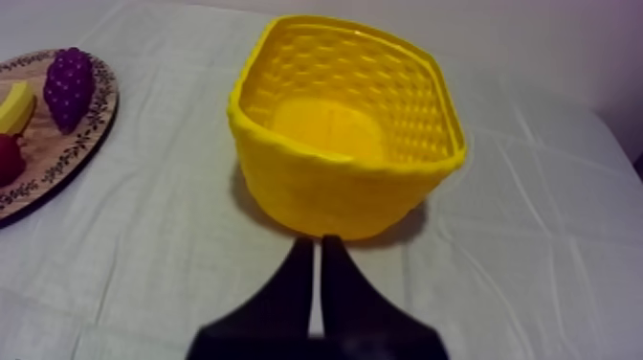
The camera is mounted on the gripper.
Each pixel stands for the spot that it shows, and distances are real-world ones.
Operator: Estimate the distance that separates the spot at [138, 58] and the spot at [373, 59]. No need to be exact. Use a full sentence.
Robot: The 3D distance between the spot at [138, 58] and the spot at [373, 59] comes to 310 mm.
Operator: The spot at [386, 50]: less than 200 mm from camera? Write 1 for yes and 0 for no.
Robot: 0
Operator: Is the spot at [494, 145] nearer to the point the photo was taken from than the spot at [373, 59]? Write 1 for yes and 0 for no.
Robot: 0
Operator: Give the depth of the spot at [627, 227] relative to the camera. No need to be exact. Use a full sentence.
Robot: The photo places the spot at [627, 227] at a depth of 431 mm.
